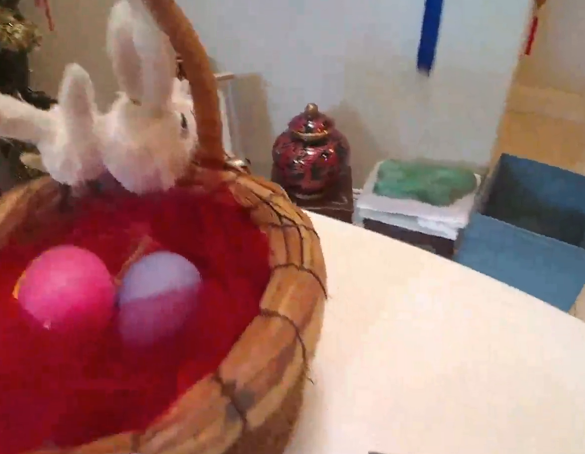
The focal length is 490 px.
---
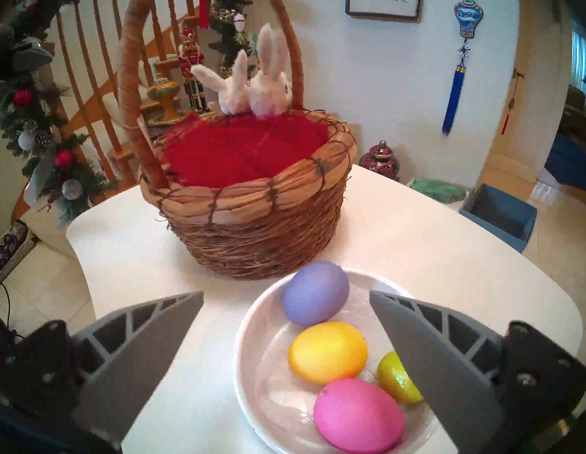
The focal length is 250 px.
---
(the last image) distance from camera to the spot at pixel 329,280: 165 mm
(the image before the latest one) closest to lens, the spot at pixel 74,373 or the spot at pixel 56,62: The spot at pixel 74,373
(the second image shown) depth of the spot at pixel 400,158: 1419 mm
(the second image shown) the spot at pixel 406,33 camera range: 1036 mm
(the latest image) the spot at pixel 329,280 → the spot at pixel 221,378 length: 120 mm
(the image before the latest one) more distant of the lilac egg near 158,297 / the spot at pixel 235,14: The spot at pixel 235,14
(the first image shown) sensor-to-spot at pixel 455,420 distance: 300 mm
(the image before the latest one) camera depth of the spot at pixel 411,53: 1397 mm
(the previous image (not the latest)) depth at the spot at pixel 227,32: 1448 mm
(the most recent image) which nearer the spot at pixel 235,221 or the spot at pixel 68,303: The spot at pixel 235,221
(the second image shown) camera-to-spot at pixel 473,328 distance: 65 mm
